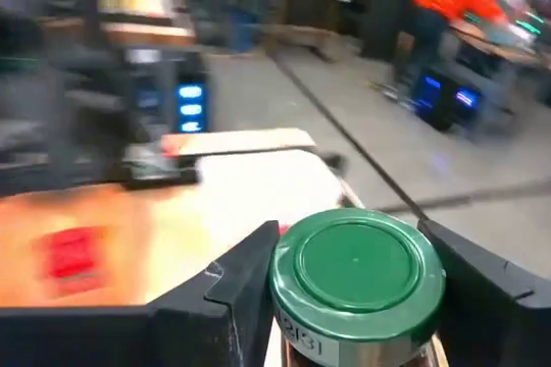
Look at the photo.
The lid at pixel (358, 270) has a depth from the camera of 0.083 m.
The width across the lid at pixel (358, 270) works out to 0.043 m.
